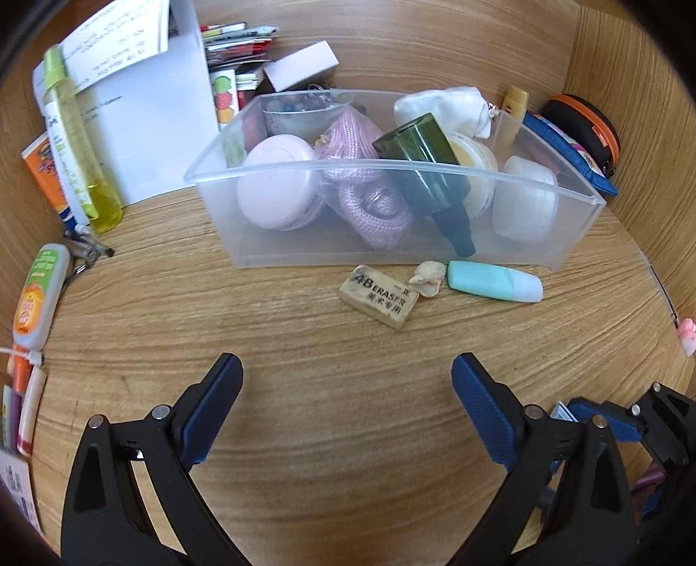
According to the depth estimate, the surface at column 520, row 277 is 0.152 m from the camera.
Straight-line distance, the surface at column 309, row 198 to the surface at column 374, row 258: 0.059 m.
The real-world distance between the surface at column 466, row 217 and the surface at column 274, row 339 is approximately 0.124 m.
